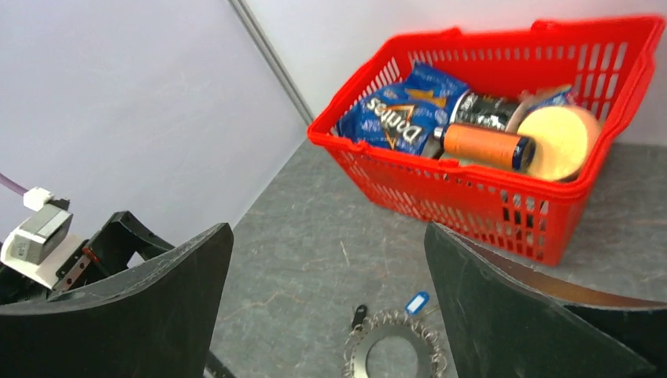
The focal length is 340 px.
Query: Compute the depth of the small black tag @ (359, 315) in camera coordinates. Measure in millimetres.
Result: Close to 609 millimetres.
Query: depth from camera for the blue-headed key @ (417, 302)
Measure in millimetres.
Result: Estimated at 579 millimetres.
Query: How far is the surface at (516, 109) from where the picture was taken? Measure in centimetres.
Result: 54.9 centimetres, roughly.
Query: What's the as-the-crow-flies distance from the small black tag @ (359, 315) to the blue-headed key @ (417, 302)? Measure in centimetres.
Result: About 10.7 centimetres.
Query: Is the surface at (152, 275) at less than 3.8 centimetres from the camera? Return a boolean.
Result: False
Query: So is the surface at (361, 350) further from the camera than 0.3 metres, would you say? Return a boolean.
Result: True
